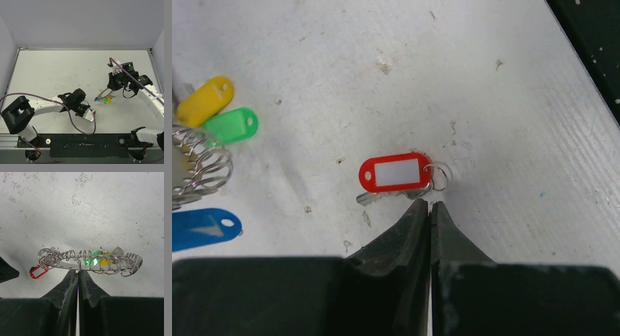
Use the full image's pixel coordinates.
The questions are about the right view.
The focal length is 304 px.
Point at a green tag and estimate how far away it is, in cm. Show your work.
Pixel: (232, 124)
Endpoints: (226, 111), (236, 141)
Size in pixels = √((236 - 226)² + (141 - 111)²) = 32 px
Physical size ≈ 2.2 cm
Distance = focal length · physical size / size in pixels = 304 · 2.2 / 32 = 20.9 cm
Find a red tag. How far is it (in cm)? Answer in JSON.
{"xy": [394, 173], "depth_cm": 18.9}
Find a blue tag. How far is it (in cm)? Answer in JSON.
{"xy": [188, 229], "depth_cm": 13.6}
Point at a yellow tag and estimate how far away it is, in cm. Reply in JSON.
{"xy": [206, 100], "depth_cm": 21.4}
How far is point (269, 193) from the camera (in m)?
0.215
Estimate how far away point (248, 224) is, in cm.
22.1
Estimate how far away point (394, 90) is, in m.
0.188
